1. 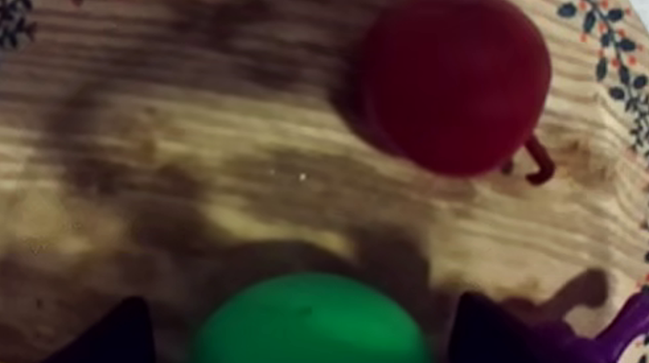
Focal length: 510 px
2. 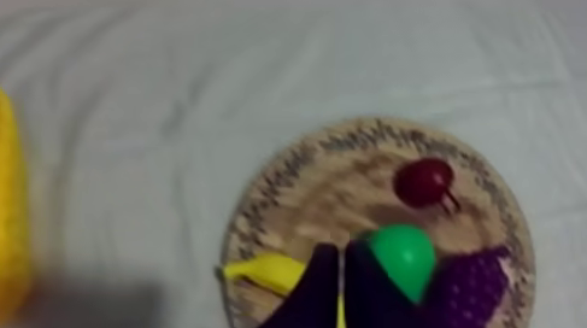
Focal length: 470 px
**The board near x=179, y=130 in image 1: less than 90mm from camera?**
no

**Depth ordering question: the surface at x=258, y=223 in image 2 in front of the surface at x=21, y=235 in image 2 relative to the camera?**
no

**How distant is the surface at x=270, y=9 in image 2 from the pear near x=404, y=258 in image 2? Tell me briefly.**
~333mm

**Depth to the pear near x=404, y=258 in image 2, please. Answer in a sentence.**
The pear near x=404, y=258 in image 2 sits about 394mm away.

